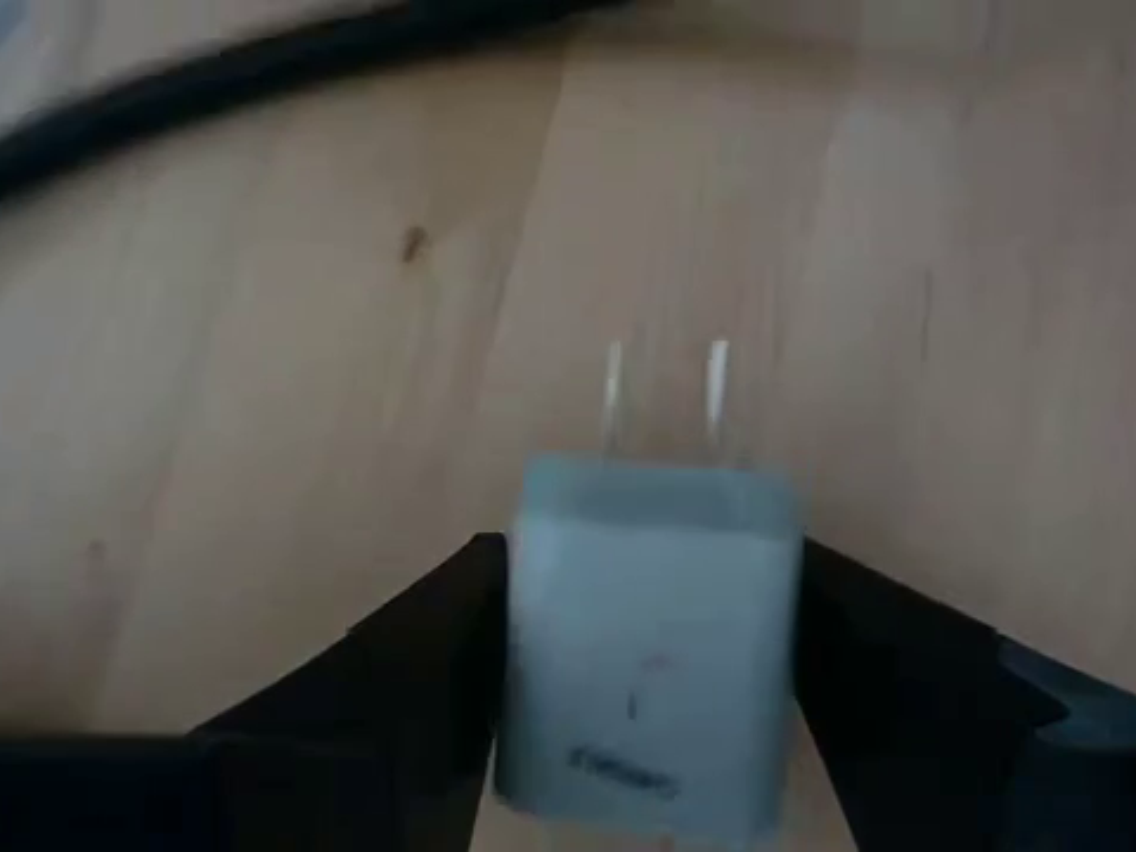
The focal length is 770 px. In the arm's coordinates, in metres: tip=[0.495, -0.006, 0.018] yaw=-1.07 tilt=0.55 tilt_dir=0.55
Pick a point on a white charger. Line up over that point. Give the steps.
White charger: at (649, 640)
Spot straight below the gripper: (638, 567)
Offset right in the picture: about 0.000 m
Offset up in the picture: about -0.008 m
Picture right, in the arm's axes = (cos(yaw), sin(yaw)) = (cos(-1.07), sin(-1.07)) = (0.480, -0.877)
Picture up, in the arm's axes = (-sin(yaw), cos(yaw)) = (0.877, 0.480)
Move = offset right * picture right + offset up * picture up = 0.000 * (0.480, -0.877) + (-0.008) * (0.877, 0.480) = (-0.007, -0.004) m
Goal = tip + move = (0.495, -0.006) + (-0.007, -0.004) = (0.488, -0.010) m
Length of the move = sqrt((-0.007)^2 + (-0.004)^2) = 0.008 m
Lined up to begin with (within 0.02 m)? 0.008 < 0.02, so yes
